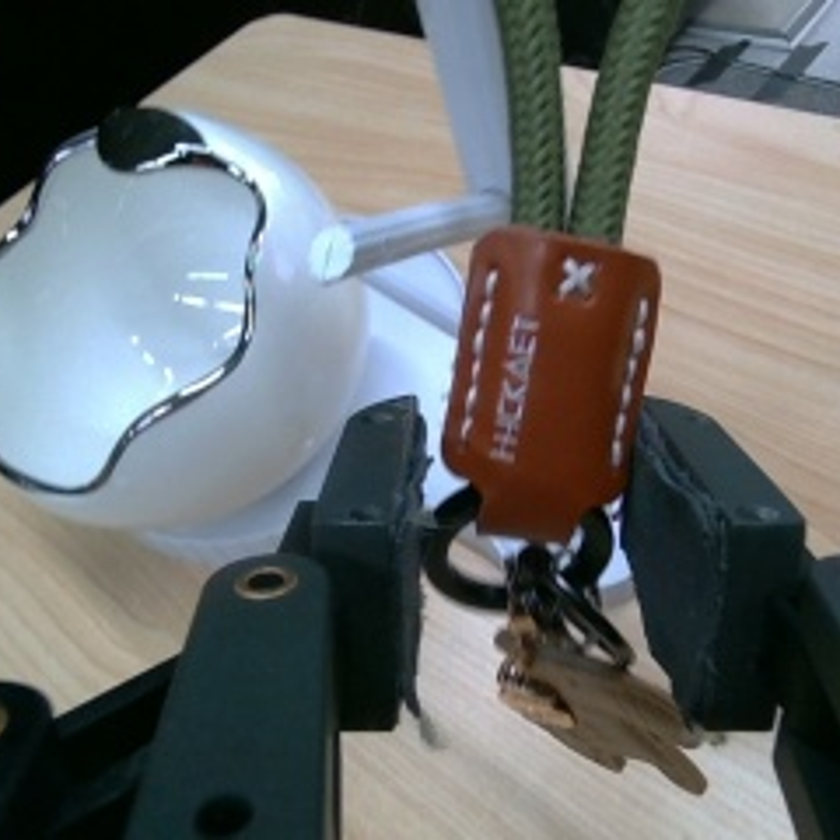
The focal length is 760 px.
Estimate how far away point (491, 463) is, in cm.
9.0
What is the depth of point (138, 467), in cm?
20.1
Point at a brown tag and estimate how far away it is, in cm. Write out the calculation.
Position in the image: (561, 292)
Endpoints: (522, 536), (572, 239)
Size in the image = √((572 − 522)² + (536 − 239)²) = 301 px
Real size ≈ 3.6 cm
Distance from the camera = focal length × real size / size in the image = 760 × 3.6 / 301 = 9.1 cm
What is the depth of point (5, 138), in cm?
81.6
